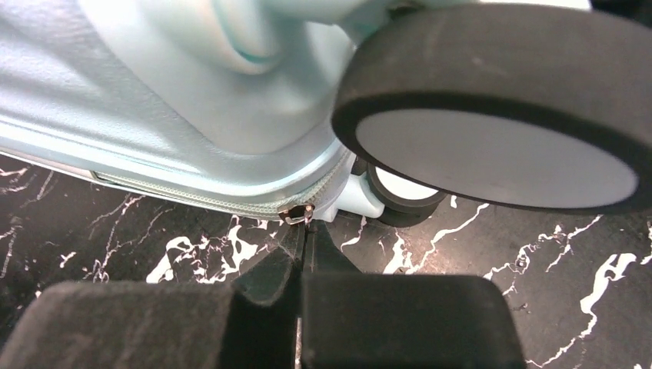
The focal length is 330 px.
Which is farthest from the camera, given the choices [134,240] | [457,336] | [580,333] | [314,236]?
[134,240]

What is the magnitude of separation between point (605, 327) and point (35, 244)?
1.431 feet

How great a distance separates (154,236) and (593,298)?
32.4 cm

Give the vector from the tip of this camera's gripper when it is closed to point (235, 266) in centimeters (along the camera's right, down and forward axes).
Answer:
(-6.2, 4.2, 10.6)

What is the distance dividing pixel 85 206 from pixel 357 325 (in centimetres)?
32.5

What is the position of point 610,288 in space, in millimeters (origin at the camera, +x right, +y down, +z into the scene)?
(192, 68, 222)

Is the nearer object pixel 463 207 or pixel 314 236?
pixel 314 236

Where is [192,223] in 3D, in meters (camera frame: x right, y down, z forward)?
(-0.107, 0.028, 0.266)

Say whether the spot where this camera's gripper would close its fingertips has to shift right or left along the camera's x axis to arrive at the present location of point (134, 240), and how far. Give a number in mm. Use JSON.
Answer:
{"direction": "left", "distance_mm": 148}

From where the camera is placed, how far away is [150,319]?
31mm

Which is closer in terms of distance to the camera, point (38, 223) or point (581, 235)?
point (581, 235)

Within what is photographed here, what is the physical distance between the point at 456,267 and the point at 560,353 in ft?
0.273

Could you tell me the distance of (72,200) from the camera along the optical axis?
283mm

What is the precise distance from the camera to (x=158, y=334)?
0.099 feet

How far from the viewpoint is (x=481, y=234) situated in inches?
9.42

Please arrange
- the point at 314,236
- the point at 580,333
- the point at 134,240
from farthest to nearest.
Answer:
the point at 134,240, the point at 580,333, the point at 314,236

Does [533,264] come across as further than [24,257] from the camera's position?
No

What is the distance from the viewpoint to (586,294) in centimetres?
22.3

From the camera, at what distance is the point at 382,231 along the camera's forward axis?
248 millimetres

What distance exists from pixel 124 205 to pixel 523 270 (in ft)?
1.025

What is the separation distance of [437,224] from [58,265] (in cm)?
30.7

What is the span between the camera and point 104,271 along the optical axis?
0.266 metres

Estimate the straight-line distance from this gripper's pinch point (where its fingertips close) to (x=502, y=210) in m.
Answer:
0.164

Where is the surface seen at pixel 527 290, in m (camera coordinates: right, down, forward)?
(0.138, 0.071, 0.228)

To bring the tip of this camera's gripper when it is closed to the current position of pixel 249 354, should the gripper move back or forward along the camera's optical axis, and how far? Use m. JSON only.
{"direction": "back", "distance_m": 0.106}

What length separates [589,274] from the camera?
226 mm

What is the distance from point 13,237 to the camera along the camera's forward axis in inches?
11.09
